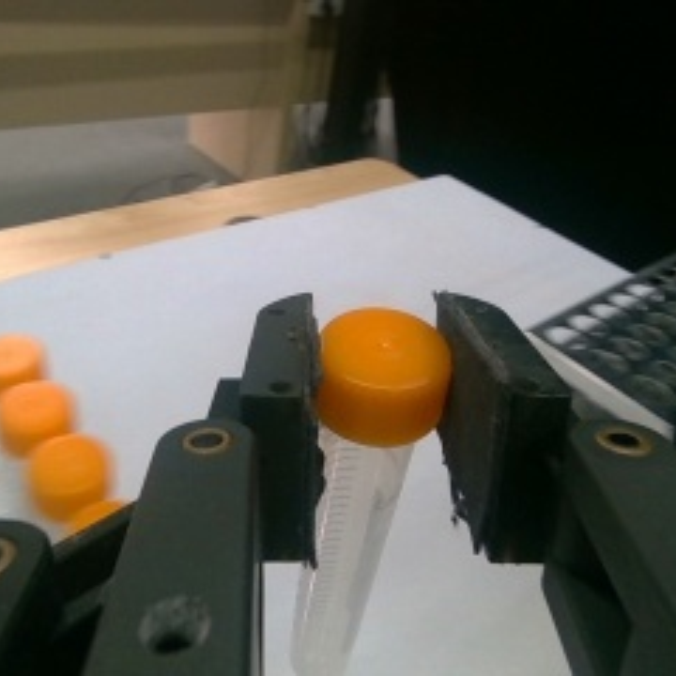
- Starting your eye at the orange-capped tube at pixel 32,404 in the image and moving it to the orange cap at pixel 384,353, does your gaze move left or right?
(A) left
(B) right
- (B)
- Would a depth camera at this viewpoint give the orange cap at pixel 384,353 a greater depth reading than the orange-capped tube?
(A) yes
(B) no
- (B)
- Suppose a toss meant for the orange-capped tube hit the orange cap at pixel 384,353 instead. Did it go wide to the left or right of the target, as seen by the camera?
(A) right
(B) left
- (A)
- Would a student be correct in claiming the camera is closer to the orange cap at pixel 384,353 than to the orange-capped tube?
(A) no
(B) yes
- (B)
